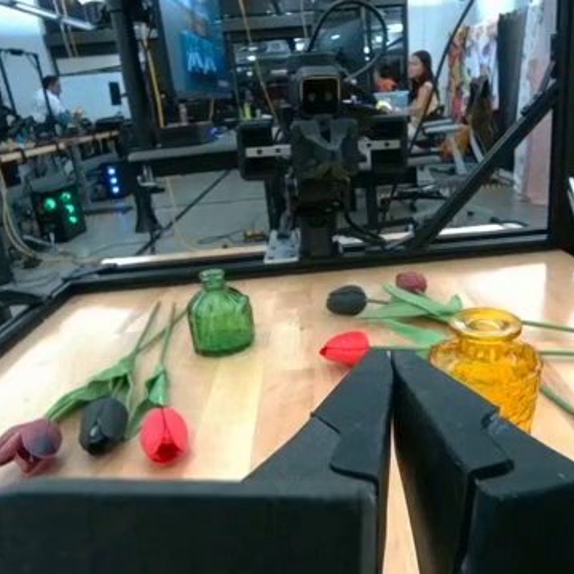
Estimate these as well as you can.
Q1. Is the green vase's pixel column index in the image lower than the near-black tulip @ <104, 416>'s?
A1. no

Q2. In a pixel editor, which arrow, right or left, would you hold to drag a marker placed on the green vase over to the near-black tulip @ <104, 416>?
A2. left

